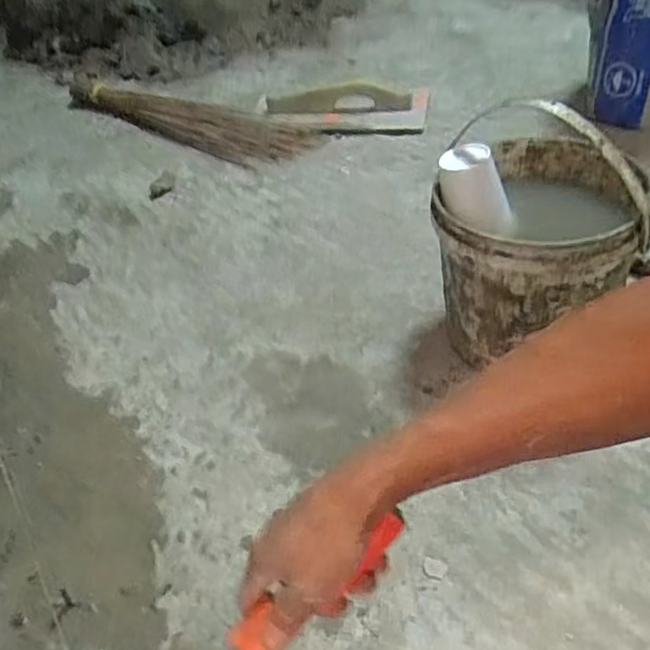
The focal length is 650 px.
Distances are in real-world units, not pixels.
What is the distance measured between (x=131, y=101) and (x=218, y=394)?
774mm

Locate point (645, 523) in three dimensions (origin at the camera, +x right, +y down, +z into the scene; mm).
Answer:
(274, 170, 559)

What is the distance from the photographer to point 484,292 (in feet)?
2.029

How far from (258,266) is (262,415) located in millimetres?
259

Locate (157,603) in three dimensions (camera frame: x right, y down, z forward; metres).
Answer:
(-0.142, 0.236, 0.554)

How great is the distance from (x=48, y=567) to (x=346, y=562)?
0.348 m

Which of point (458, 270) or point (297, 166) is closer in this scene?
point (458, 270)

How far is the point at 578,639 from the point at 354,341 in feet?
1.234

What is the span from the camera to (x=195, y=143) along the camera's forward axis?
1146 mm

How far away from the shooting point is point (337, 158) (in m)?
1.068

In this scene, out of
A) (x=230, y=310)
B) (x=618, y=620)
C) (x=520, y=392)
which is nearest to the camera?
(x=520, y=392)

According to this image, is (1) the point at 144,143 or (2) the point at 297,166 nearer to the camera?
(2) the point at 297,166

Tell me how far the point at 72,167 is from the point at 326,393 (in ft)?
2.339

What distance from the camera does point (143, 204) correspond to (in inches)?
40.77

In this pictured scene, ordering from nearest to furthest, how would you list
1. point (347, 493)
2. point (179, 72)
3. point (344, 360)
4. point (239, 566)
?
point (347, 493), point (239, 566), point (344, 360), point (179, 72)

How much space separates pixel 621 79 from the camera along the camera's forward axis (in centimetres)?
102.2

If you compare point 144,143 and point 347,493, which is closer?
point 347,493

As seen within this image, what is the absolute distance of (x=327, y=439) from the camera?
66.2cm

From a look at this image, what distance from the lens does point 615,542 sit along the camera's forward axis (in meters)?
0.550

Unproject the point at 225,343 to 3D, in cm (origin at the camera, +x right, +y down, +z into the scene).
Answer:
(-12.0, 2.2, 78.7)

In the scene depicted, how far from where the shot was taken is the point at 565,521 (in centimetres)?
57.4

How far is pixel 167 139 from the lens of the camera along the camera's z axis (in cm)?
117.1

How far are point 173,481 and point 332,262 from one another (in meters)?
0.363
